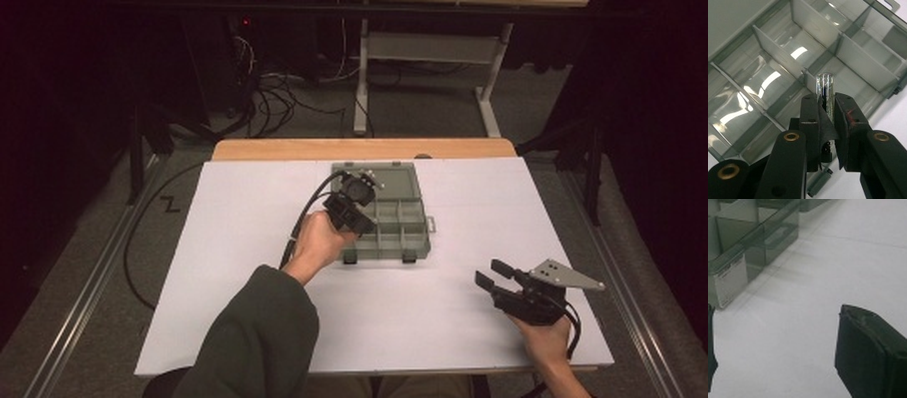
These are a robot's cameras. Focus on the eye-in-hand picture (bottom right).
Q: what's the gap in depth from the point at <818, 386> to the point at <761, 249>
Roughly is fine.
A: 3 in
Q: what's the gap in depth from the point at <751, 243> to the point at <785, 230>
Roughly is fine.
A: 2 in
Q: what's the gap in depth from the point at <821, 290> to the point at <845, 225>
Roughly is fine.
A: 3 in
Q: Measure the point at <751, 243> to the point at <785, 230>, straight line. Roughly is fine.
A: 2 in
